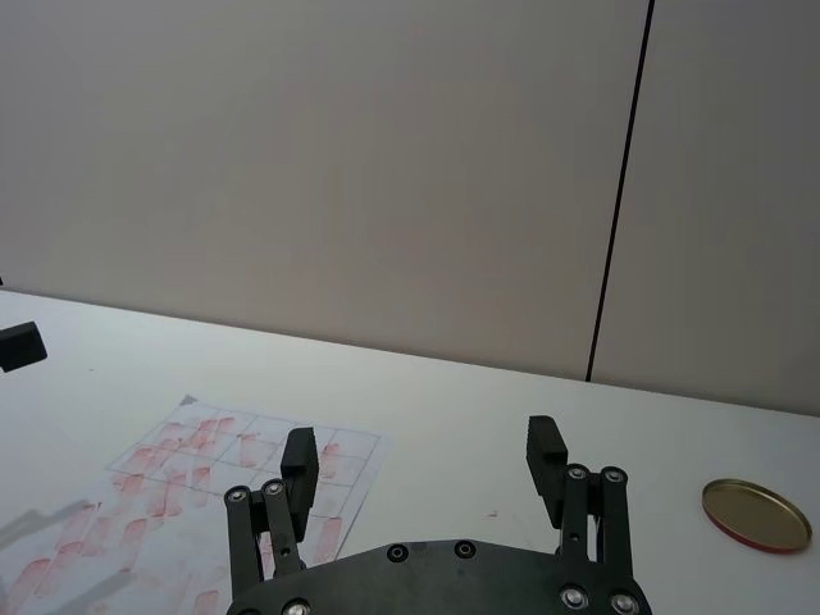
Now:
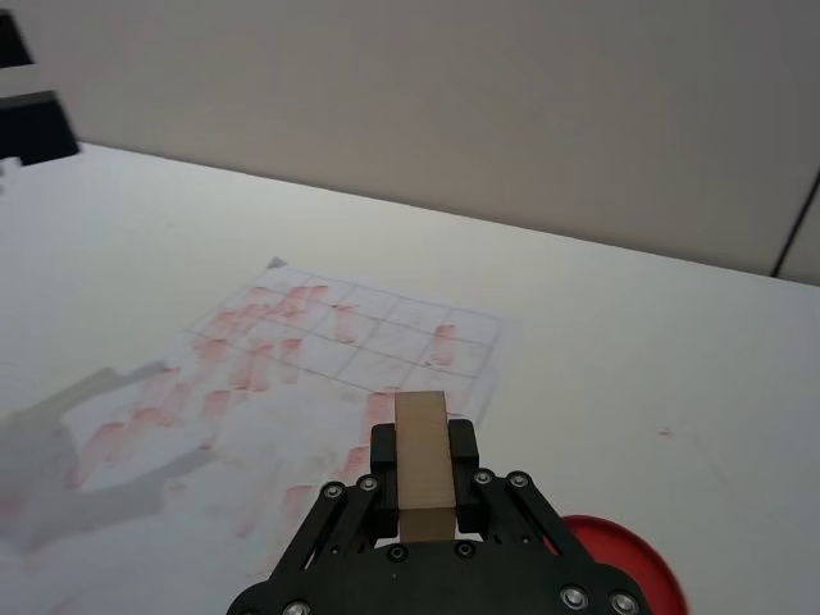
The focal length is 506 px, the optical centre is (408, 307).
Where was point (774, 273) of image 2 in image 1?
[587, 378]
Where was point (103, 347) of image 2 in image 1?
[27, 492]
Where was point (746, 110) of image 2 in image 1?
[542, 265]
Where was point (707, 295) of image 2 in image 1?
[536, 400]
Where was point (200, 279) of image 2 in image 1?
[119, 420]
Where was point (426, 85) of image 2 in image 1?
[312, 246]
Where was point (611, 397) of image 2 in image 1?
[457, 491]
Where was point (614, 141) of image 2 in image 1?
[458, 286]
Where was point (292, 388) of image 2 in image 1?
[202, 511]
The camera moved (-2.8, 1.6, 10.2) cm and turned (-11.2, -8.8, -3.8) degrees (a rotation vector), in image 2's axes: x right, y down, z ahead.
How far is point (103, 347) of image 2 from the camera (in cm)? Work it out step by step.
Match in image 1: (27, 492)
Lens distortion: small
With the camera's turn undone = (27, 492) rotated by (11.2, 8.8, 3.8) degrees = (143, 355)
Shift in x = 143 − 103 = 40 px
Pixels from centre = 143 − 408 = -265 px
Depth = (focal length × move right − pixels from centre × move ahead) ÷ shift = (506 × (-2.8) − (-265) × 10.2) ÷ 40 = (-1416.8 − (-2703)) ÷ 40 = 1286.2 ÷ 40 = 32.2 cm
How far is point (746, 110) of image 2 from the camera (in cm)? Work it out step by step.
Match in image 1: (542, 265)
Lens distortion: small
With the camera's turn undone = (542, 265) rotated by (11.2, 8.8, 3.8) degrees = (642, 170)
Shift in x = 642 − 746 = -104 px
Pixels from centre = 642 − 408 = 234 px
Depth = (focal length × move right − pixels from centre × move ahead) ÷ shift = (506 × (-2.8) − 234 × 10.2) ÷ (-104) = (-1416.8 − 2386.8) ÷ (-104) = -3803.6 ÷ (-104) = 36.6 cm
